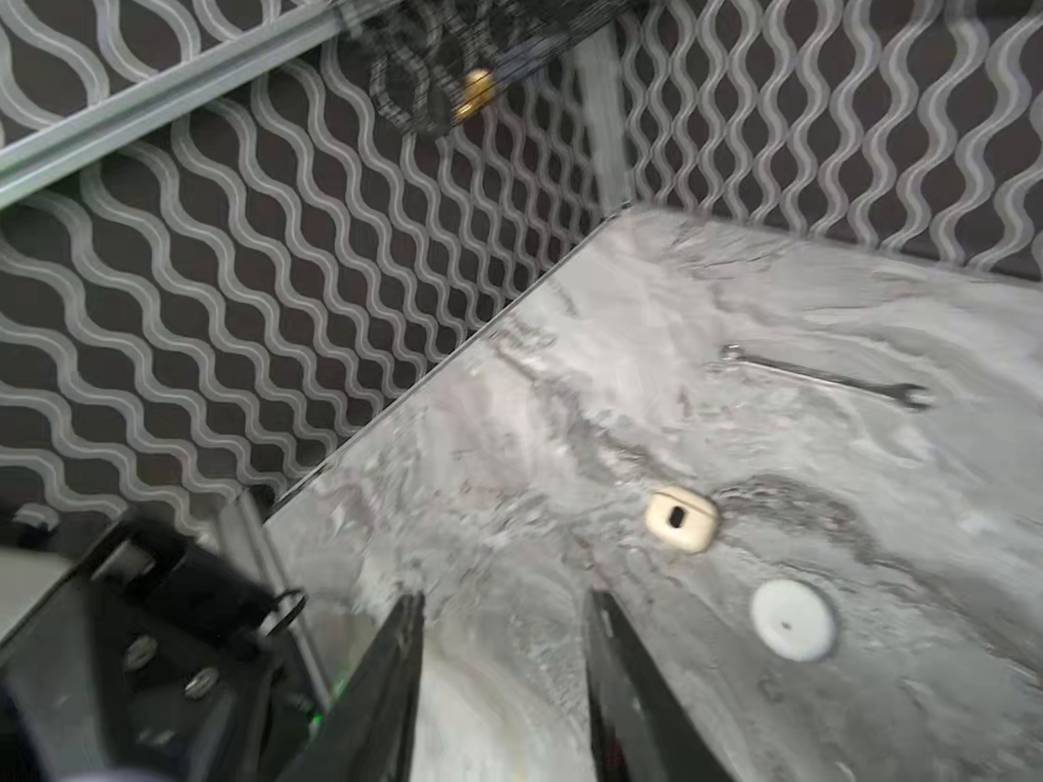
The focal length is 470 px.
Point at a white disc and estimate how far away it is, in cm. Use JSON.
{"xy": [792, 615], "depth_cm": 32.2}
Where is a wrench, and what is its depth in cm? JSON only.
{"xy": [912, 395], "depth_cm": 42.1}
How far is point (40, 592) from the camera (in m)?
0.138
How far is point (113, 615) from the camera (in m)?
0.133
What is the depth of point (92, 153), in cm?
38.3
